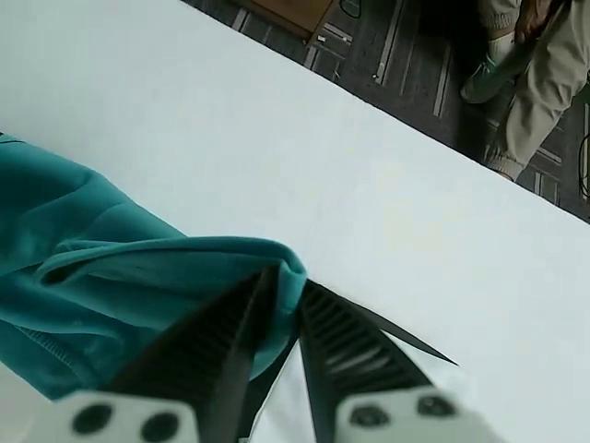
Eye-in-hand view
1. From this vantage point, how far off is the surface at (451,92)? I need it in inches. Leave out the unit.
58.3
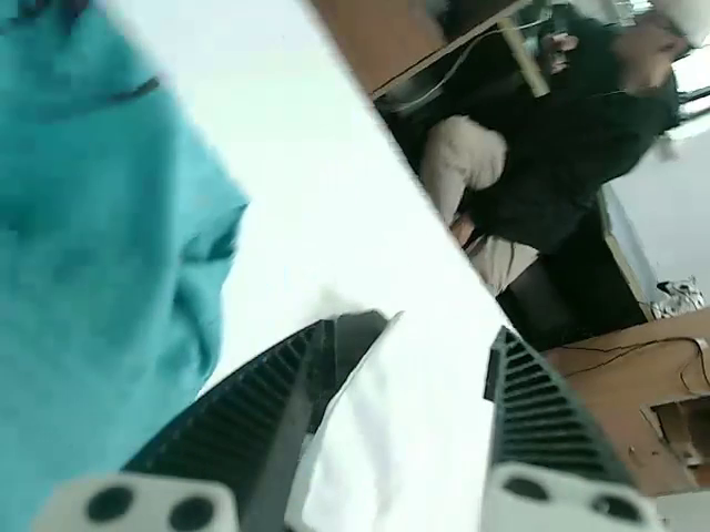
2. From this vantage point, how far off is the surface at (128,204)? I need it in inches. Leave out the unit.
7.4
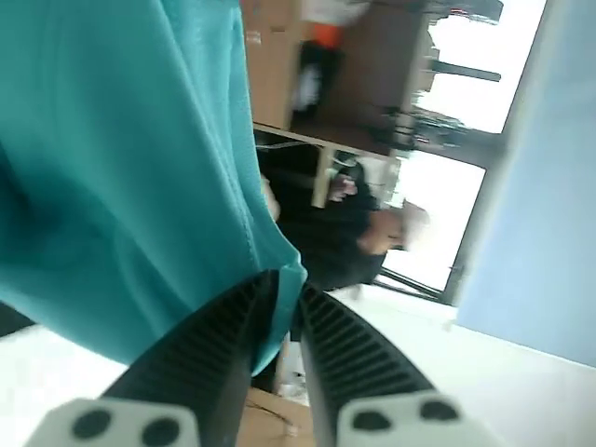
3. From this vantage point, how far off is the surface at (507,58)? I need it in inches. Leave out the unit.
75.0
